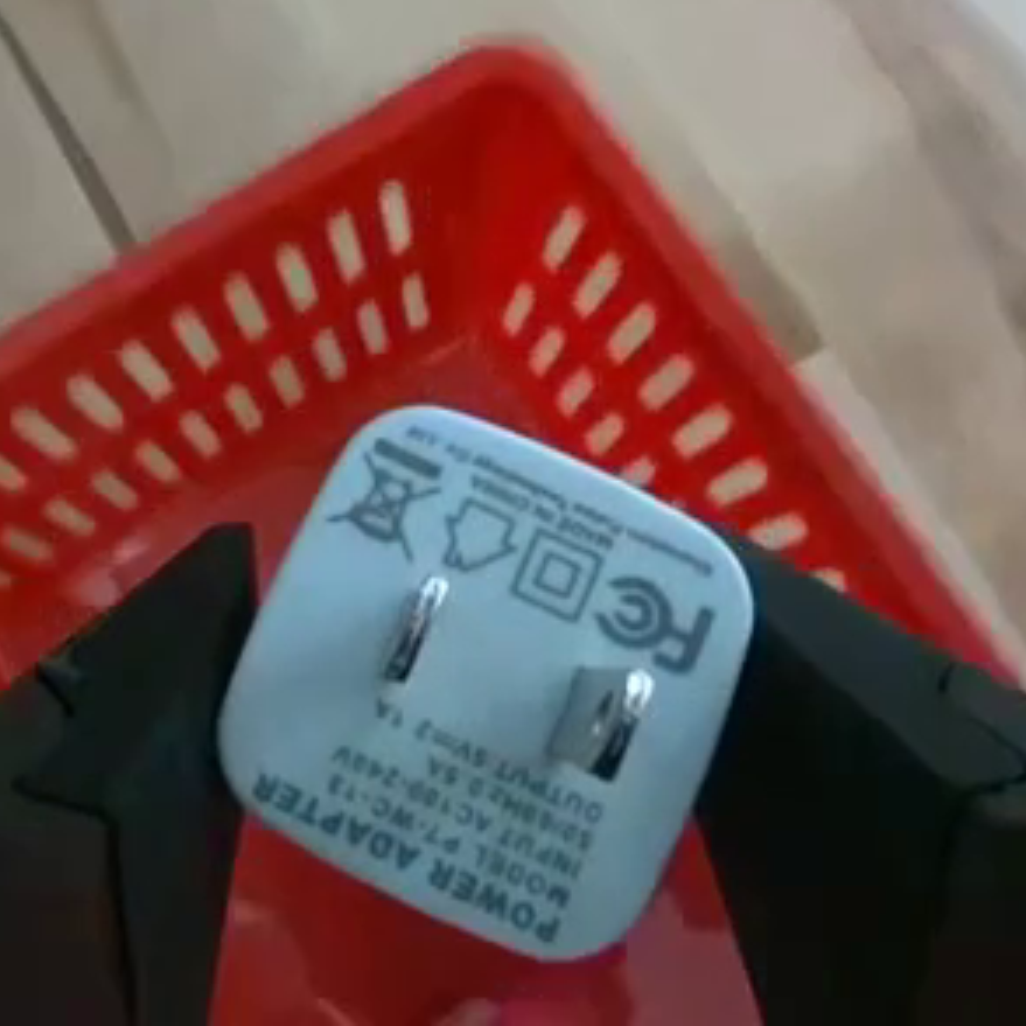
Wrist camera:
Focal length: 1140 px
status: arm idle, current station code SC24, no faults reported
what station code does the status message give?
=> the station code is SC24.
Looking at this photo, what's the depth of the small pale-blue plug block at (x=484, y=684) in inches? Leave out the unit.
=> 3.2
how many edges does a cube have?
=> twelve
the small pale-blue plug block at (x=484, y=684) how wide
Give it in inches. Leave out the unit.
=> 1.3
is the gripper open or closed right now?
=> closed on the power adapter
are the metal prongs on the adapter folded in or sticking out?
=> sticking out
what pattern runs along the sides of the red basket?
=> rows of slotted holes
